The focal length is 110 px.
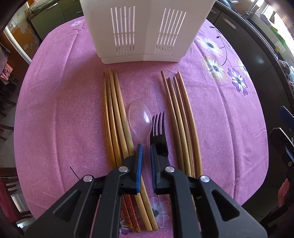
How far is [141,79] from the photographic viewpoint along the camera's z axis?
154mm

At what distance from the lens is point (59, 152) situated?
12.0cm

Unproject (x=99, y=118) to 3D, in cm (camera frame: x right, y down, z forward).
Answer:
(-5.9, -0.2, 13.7)

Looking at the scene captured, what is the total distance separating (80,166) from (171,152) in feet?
0.394

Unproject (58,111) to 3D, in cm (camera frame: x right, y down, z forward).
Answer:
(-13.2, -1.3, 13.3)

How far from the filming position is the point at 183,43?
123mm

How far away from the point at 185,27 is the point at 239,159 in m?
0.219

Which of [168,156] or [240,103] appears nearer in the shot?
[168,156]

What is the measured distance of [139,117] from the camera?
141mm

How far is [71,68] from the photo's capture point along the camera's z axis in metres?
0.151

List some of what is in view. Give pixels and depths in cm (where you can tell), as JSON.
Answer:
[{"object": "black fork", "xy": [159, 134], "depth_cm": 13.6}, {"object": "white slotted utensil holder", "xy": [145, 31], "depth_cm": 10.2}, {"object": "clear plastic spoon", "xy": [141, 117]}]

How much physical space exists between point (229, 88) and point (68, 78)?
295 millimetres

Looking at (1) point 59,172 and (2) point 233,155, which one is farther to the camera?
(2) point 233,155

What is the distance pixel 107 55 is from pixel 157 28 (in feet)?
0.257

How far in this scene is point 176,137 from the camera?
13.7cm

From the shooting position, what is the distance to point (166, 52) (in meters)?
0.141

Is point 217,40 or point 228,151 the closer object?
point 228,151

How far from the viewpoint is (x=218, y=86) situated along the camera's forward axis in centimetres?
16.6
